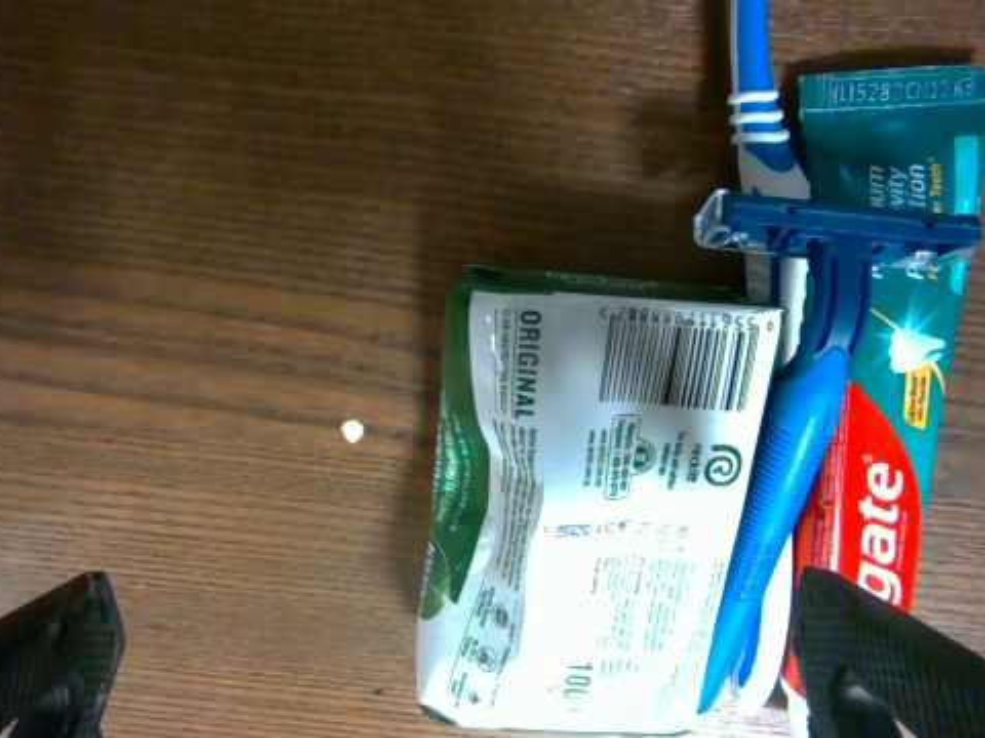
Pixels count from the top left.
Prompt: How much farther forward along the tool axis is the toothpaste tube @ (899, 124) than the fingertips? Use millimetres. Number only.
Response: 55

Prompt: remaining end effector advance to the blue razor @ (848, 238)? Use millimetres. Number only.
Response: 35

Prompt: Give me the in-plane correction for aiming the gripper at the blue razor @ (848, 238). Use millimetres. Number only. Count right and up as positive.
Response: (+67, +45)

